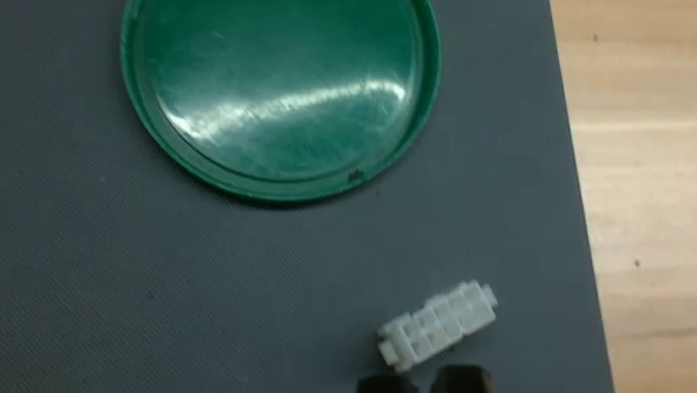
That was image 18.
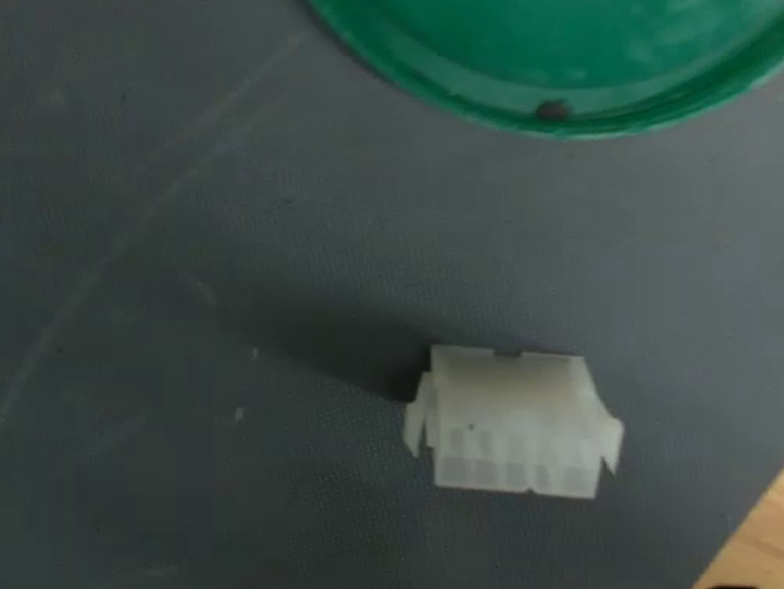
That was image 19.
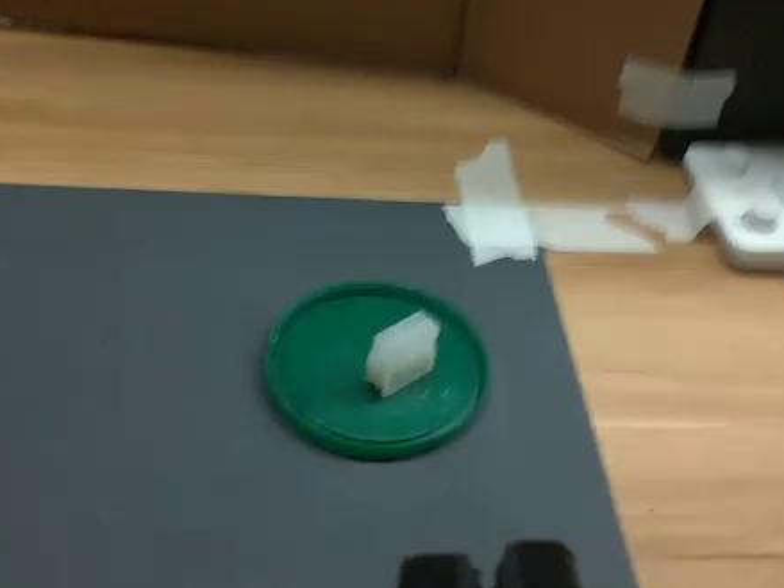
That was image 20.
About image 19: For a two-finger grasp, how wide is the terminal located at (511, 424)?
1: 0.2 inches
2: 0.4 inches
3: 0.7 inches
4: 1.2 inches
4
